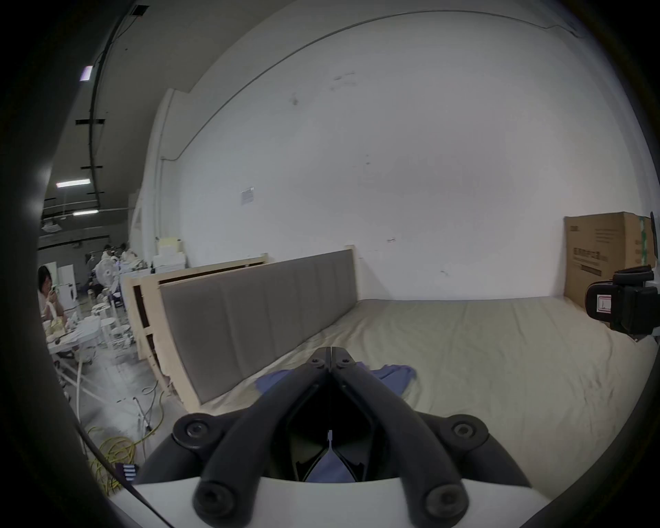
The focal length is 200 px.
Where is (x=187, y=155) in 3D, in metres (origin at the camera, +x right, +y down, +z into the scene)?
(-2.747, -2.097, 2.704)

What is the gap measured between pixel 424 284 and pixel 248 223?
1716 millimetres

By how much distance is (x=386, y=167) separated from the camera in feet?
3.782

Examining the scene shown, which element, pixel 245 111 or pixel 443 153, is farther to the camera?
pixel 245 111

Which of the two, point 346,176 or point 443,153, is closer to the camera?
point 443,153

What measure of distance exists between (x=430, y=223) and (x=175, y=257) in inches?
144.40

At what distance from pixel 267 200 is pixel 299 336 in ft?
4.514

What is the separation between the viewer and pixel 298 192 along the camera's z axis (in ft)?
4.997

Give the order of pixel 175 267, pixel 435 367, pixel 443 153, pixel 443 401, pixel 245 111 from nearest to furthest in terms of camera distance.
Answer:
1. pixel 443 401
2. pixel 435 367
3. pixel 443 153
4. pixel 245 111
5. pixel 175 267

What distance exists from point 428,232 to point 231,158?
229.8 cm

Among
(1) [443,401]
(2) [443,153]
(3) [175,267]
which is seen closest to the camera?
(1) [443,401]

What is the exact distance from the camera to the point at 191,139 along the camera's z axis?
2.545m

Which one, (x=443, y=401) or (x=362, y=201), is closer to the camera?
(x=443, y=401)

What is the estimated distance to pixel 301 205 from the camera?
60.11 inches

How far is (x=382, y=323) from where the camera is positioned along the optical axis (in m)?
0.898

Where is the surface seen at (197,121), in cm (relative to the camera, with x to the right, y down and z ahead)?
(-222.9, -239.5, 215.5)

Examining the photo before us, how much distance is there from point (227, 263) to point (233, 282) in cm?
96.2

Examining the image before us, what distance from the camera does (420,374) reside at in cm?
47.9

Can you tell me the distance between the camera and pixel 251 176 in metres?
1.795

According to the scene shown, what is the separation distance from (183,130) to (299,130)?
2.787 m

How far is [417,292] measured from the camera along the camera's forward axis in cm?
117.9

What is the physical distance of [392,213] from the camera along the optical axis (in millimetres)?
1192

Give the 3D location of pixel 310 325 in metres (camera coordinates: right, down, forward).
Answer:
(-0.087, 0.269, 0.839)
